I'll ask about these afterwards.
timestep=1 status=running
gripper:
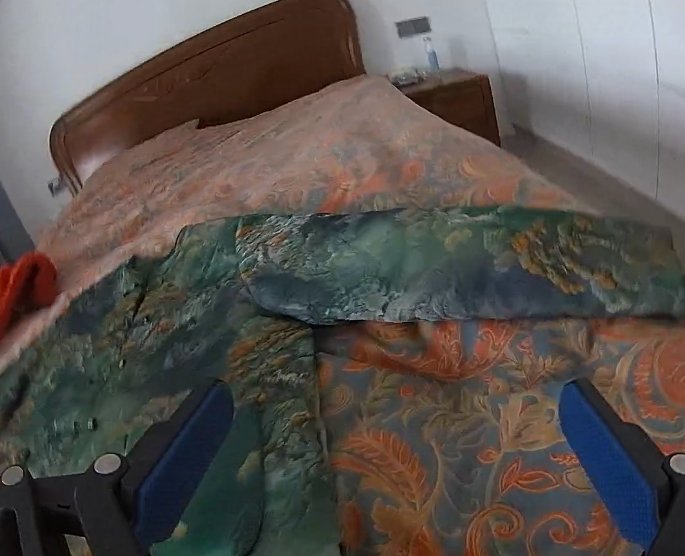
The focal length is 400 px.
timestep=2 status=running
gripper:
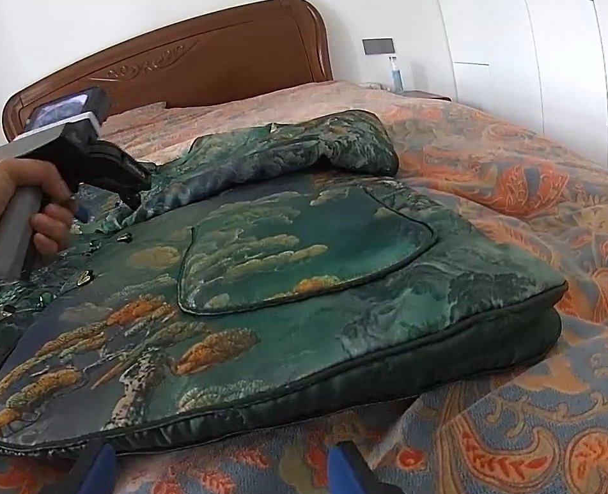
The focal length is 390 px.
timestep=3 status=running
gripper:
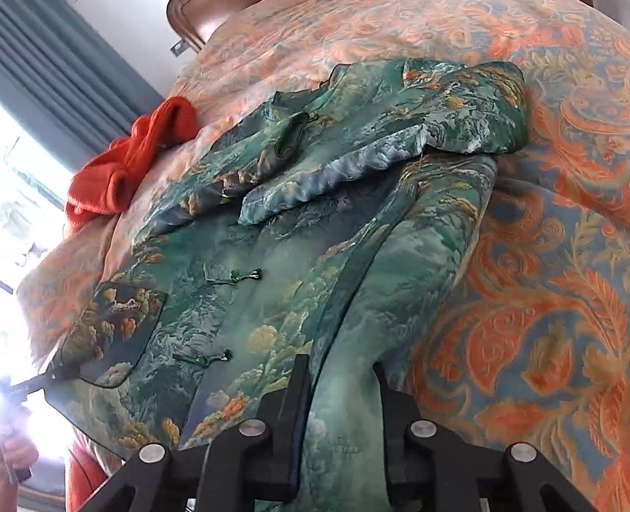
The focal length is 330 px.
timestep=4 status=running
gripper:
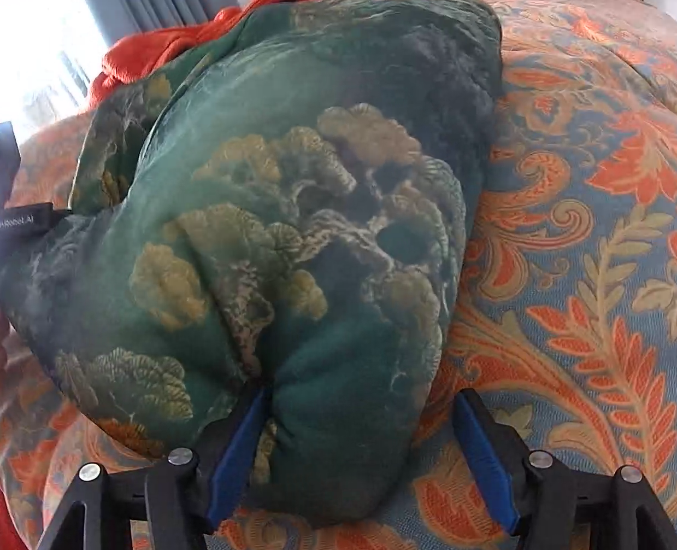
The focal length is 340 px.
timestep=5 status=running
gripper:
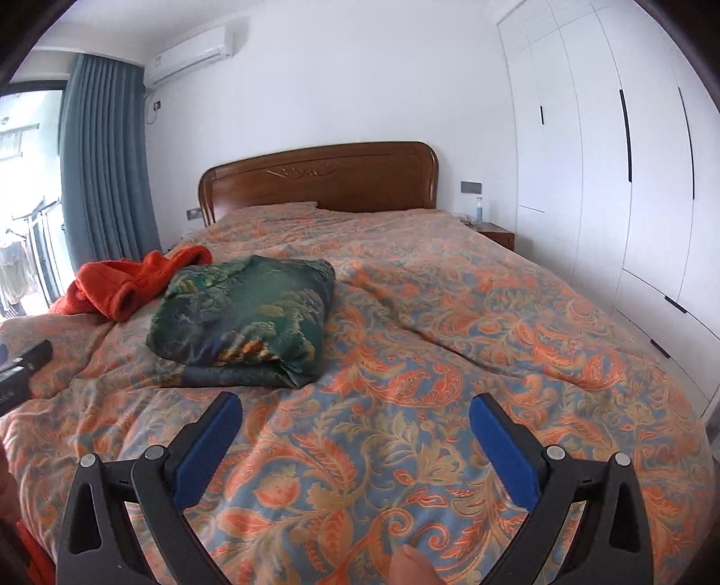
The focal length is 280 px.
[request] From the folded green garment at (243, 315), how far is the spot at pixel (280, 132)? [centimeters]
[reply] 195.4cm or so.
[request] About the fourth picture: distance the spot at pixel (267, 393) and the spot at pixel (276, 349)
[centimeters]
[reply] approx 1.6cm
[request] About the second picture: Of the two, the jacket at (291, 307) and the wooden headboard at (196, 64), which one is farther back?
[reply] My answer is the wooden headboard.
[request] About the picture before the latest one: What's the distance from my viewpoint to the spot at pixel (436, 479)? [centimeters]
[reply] 8.9cm from the camera.
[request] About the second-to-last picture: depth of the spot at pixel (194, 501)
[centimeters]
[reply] About 5.8cm.
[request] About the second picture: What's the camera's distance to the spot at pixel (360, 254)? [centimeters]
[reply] 19.8cm.
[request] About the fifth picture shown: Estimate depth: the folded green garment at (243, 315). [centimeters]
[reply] 32.9cm, roughly.
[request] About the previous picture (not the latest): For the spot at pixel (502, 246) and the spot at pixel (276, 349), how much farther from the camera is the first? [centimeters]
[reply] Approximately 3.0cm.
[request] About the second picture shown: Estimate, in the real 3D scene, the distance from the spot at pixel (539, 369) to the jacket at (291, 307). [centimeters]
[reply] My estimate is 11.0cm.
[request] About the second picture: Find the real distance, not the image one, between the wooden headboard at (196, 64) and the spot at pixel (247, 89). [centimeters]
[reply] It comes to 29.7cm.
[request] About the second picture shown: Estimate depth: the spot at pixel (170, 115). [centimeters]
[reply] About 164.7cm from the camera.
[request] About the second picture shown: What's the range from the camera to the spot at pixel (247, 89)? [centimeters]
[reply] Somewhere near 195.9cm.
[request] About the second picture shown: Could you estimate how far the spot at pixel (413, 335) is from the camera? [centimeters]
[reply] 13.2cm, roughly.
